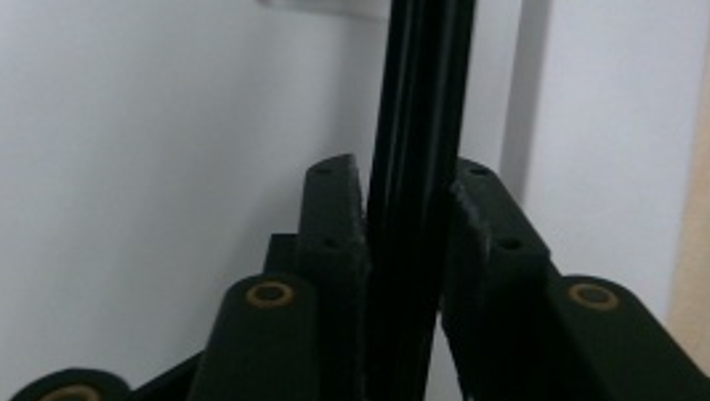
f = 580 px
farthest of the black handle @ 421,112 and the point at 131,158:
The point at 131,158
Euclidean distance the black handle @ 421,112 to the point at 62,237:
8.9 centimetres
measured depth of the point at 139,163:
12.2 centimetres
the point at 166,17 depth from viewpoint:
11.9 centimetres
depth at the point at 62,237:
12.5 centimetres
